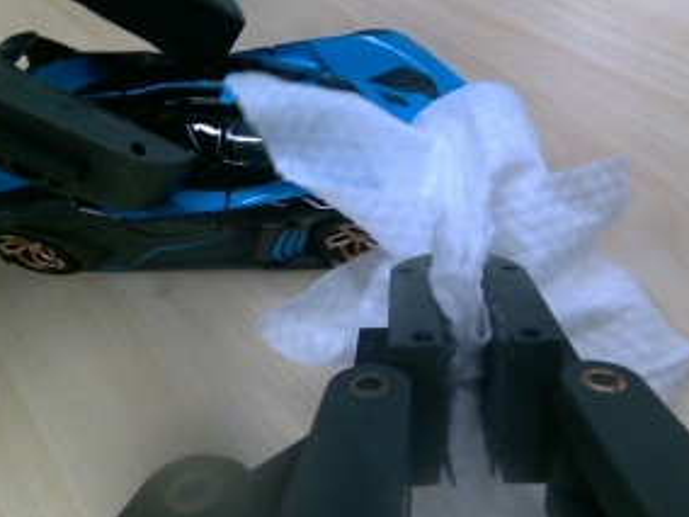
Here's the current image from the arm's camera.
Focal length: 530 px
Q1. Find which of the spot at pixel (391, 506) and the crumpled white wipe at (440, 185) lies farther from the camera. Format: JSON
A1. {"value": "crumpled white wipe at (440, 185)"}

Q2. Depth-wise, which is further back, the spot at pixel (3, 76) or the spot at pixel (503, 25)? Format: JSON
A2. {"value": "spot at pixel (503, 25)"}

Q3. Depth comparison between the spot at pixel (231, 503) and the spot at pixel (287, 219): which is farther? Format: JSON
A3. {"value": "spot at pixel (287, 219)"}

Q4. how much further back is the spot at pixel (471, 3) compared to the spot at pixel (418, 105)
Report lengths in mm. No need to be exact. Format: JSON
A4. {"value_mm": 53}

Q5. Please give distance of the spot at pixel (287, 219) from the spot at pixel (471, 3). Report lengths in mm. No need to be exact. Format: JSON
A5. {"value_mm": 121}

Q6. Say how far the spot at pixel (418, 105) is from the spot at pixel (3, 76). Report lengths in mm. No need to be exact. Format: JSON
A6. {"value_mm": 88}

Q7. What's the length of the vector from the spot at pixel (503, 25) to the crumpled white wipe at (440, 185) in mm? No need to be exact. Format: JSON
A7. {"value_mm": 113}

